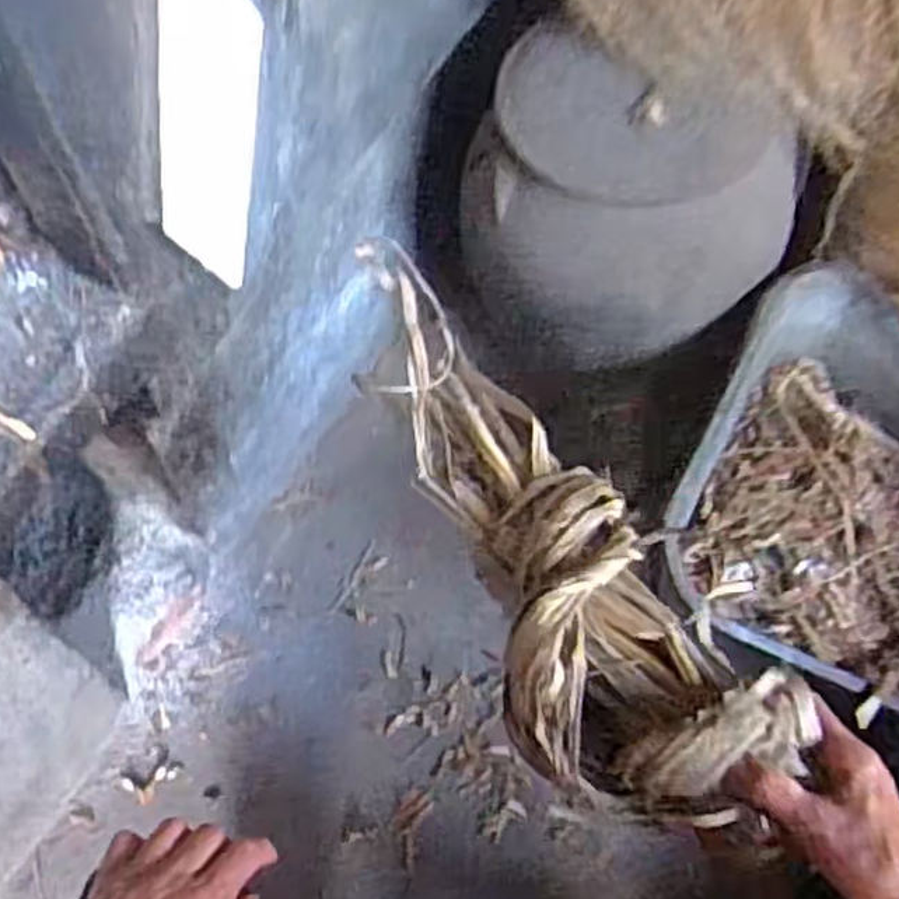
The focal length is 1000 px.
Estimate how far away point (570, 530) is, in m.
0.600
